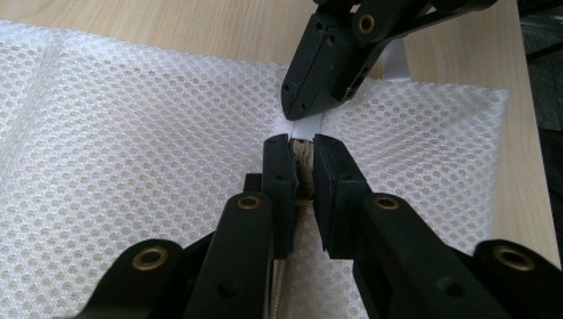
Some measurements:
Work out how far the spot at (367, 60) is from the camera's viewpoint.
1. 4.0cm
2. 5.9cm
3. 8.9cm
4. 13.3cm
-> 3. 8.9cm
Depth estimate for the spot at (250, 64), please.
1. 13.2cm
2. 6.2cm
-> 1. 13.2cm
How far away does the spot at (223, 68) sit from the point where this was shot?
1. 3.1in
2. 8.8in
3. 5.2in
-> 3. 5.2in
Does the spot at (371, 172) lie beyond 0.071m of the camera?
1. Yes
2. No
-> 1. Yes
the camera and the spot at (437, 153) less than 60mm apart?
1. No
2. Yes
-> 1. No
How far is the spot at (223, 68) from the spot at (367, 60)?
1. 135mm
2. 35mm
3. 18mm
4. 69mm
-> 4. 69mm
